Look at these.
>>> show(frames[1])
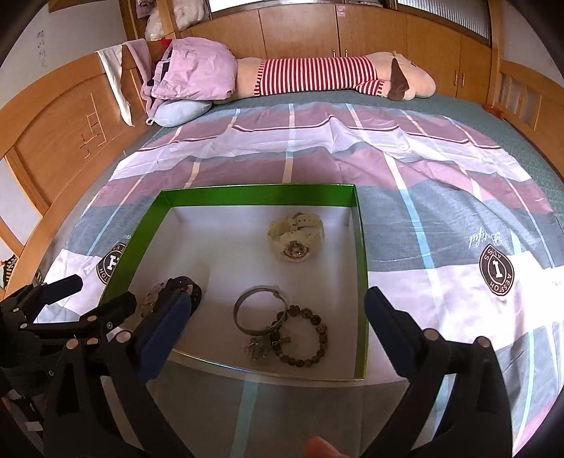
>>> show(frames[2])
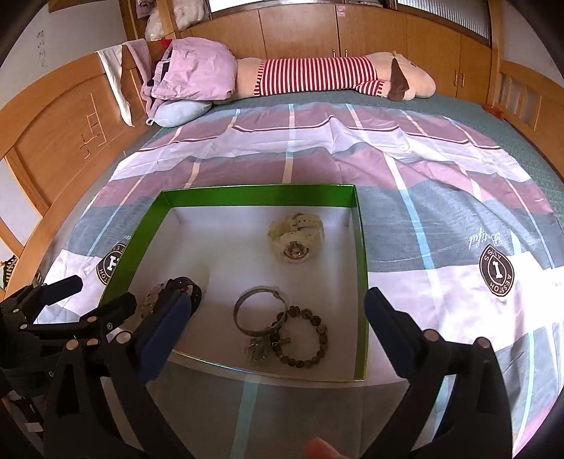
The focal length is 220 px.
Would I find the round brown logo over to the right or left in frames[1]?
left
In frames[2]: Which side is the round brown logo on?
left
